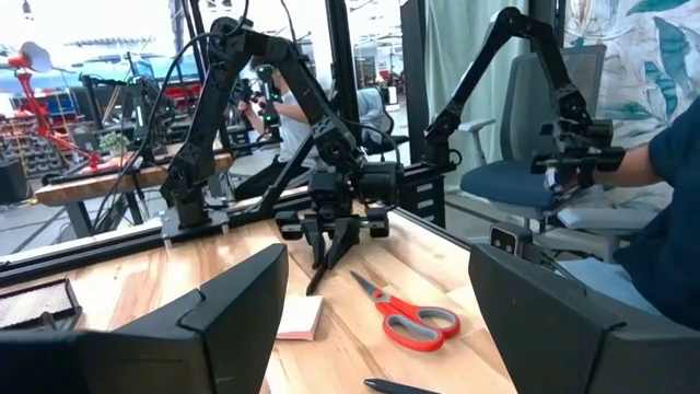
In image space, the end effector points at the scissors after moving down.
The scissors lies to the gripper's right.
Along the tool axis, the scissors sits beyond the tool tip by 222 mm.
